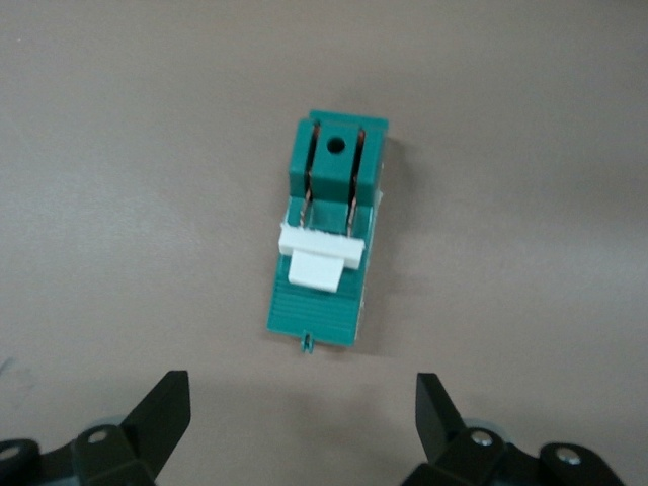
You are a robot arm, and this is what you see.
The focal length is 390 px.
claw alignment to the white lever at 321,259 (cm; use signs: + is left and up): [-0.8, +5.5]
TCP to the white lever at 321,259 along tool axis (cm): 1.9
